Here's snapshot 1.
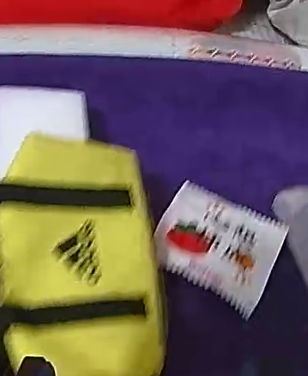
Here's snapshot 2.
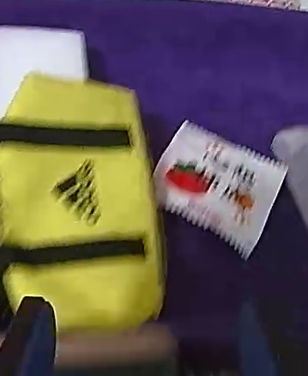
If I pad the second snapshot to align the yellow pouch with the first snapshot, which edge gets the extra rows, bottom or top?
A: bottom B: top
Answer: B
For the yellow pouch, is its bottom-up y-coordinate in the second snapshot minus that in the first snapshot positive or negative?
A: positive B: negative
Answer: A
